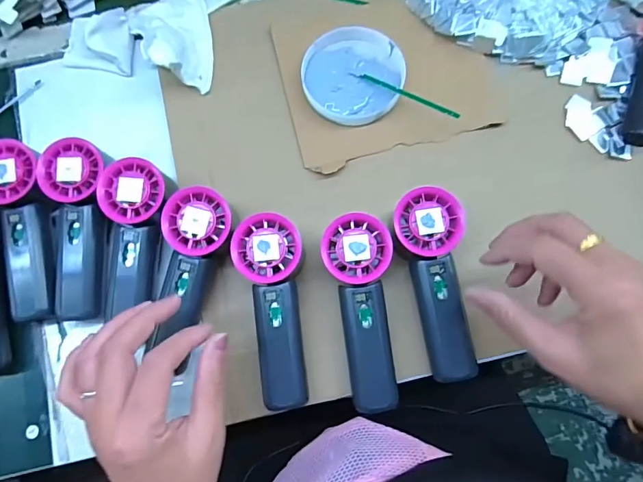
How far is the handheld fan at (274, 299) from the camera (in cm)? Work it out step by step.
Endpoints: (259, 212), (297, 407)
True size ~ 16.7 cm
Size in pixels = sqrt((297 - 259)**2 + (407 - 212)**2) = 199 px
Focal length ~ 430 px
Depth = focal length * true size / size in pixels = 430 * 16.7 / 199 = 36.1 cm
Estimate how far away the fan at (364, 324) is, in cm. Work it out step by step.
Endpoints: (357, 211), (365, 414)
True size ~ 17.0 cm
Size in pixels = sqrt((365 - 357)**2 + (414 - 211)**2) = 203 px
Depth = focal length * true size / size in pixels = 430 * 17.0 / 203 = 36.0 cm
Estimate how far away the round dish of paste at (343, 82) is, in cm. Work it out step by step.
Endpoints: (300, 76), (405, 76)
True size ~ 10.5 cm
Size in pixels = 405 - 300 = 105 px
Depth = focal length * true size / size in pixels = 430 * 10.5 / 105 = 43.0 cm
